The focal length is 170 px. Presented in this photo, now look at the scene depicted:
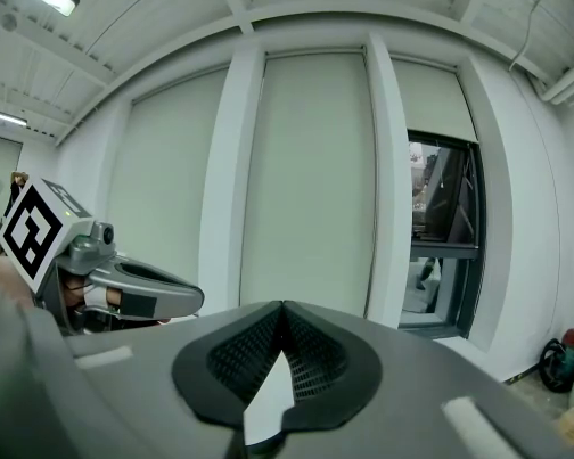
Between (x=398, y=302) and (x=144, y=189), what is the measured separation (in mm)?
2007

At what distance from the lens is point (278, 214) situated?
1.018m

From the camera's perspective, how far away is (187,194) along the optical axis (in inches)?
44.89

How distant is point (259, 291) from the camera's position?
40.79 inches

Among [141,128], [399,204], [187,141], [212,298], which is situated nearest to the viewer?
[399,204]

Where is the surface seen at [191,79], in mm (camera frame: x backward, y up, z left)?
(-1188, 1449, 927)

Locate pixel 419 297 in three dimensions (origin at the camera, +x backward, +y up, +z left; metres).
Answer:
(-1.135, -0.559, -1.060)

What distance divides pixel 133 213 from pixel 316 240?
5.317ft

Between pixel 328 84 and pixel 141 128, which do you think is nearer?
pixel 328 84

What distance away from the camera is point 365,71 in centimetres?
90.8

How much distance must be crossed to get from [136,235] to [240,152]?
4.077 feet

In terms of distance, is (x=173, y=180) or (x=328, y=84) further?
(x=173, y=180)

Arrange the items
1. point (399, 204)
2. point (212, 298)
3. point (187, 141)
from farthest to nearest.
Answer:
point (187, 141)
point (212, 298)
point (399, 204)

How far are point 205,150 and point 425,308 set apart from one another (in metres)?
2.131

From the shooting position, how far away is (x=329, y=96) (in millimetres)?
964

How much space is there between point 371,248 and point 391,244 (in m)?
0.173

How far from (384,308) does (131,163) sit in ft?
7.752

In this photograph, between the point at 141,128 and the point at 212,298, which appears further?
the point at 141,128

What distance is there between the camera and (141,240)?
4.056ft

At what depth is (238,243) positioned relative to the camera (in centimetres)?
102.1

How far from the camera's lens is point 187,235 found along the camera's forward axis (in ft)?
3.720

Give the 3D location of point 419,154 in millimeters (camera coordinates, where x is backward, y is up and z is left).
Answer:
(-1004, 538, -973)

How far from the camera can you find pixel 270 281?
1021 millimetres
